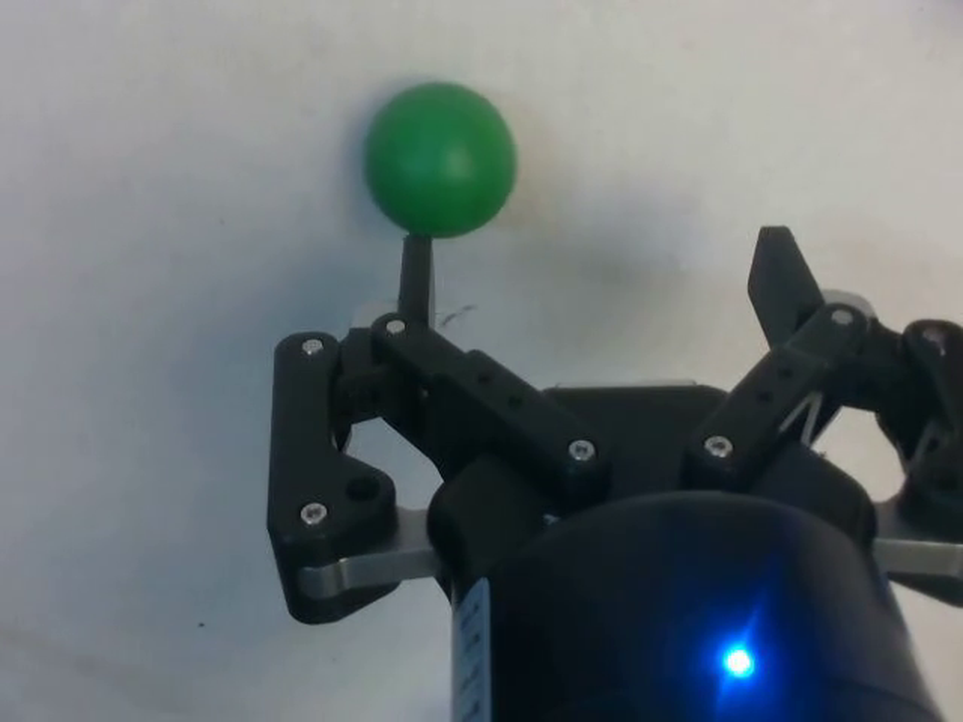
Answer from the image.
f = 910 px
In camera coordinates, the green ball at 440,146 has a depth of 245 mm.
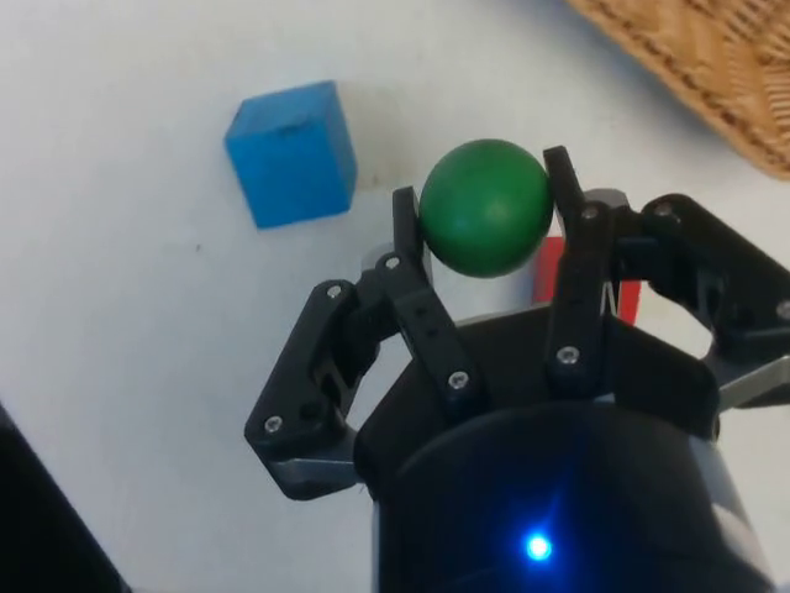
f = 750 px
In camera coordinates, the wicker basket at 720,52 has a depth of 341 mm.
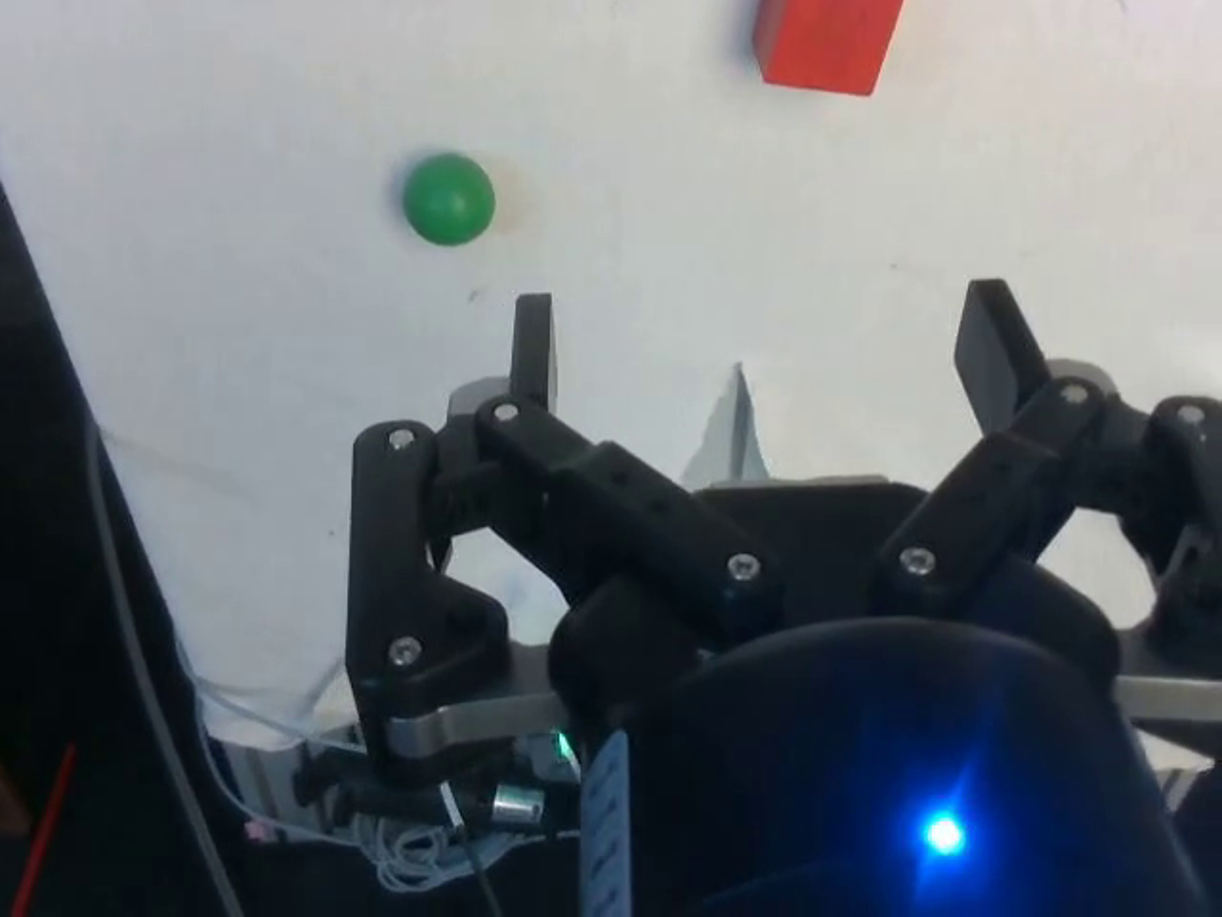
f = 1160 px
In camera coordinates, the green ball at 447,191 has a depth of 548 mm.
